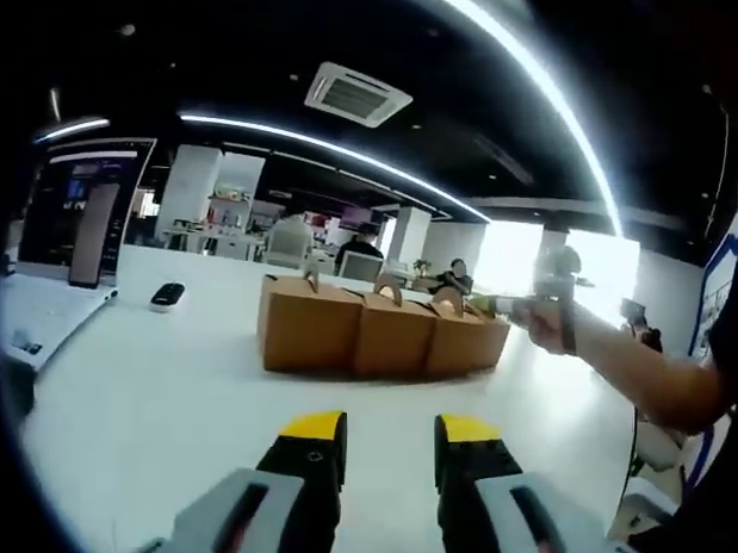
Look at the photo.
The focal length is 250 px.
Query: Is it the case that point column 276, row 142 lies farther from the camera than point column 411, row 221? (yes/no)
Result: no
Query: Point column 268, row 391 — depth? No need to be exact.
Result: The z-distance from the camera to point column 268, row 391 is 194mm.
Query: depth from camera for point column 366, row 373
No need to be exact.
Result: The z-distance from the camera to point column 366, row 373 is 269mm.
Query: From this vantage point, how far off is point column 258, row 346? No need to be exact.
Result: The estimated depth of point column 258, row 346 from the camera is 274mm.
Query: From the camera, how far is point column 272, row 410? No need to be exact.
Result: Along the camera's viewing axis, point column 272, row 410 is 169mm out.
